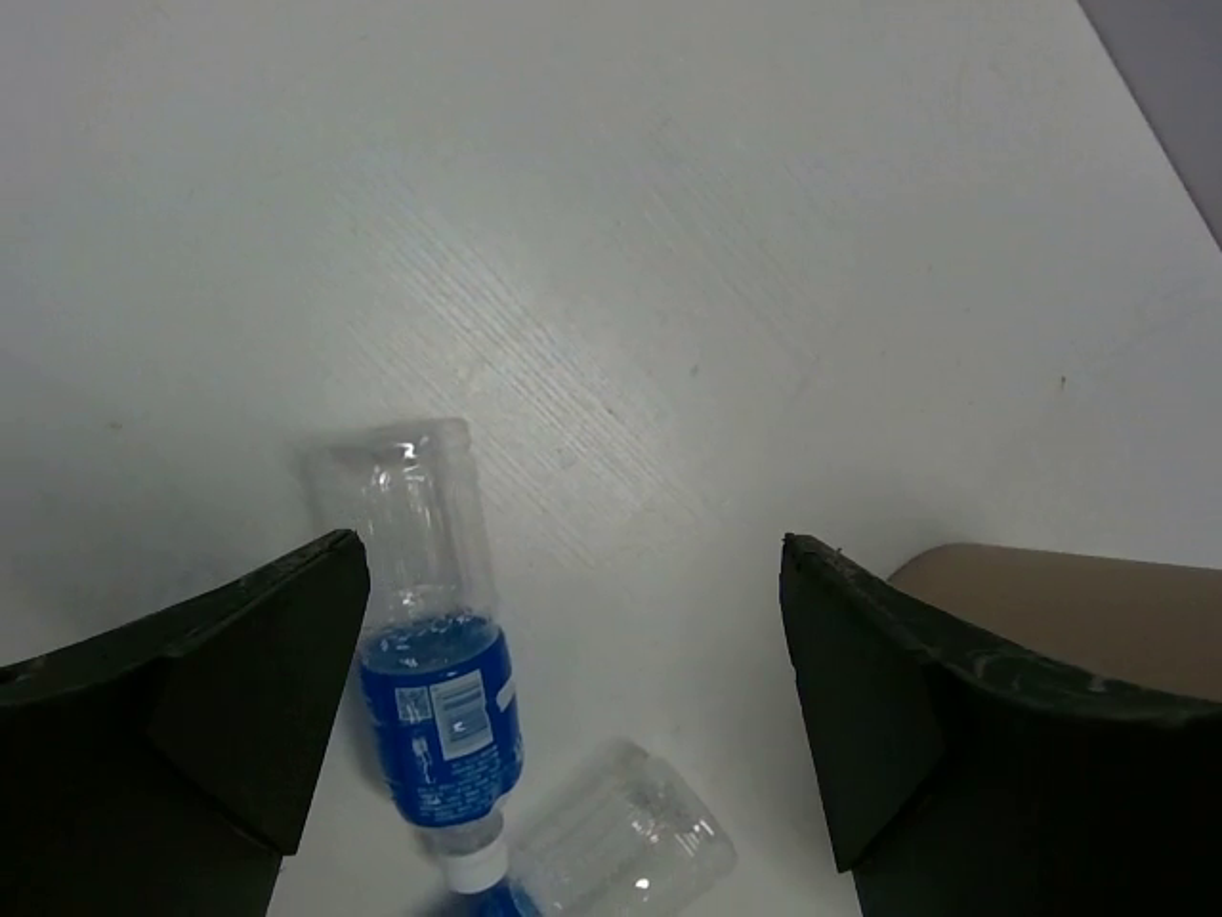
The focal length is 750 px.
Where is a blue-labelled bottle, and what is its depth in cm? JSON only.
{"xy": [401, 486], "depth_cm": 34.6}
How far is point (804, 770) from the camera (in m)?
0.425
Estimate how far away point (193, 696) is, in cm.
8.8
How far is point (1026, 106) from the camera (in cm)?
45.1
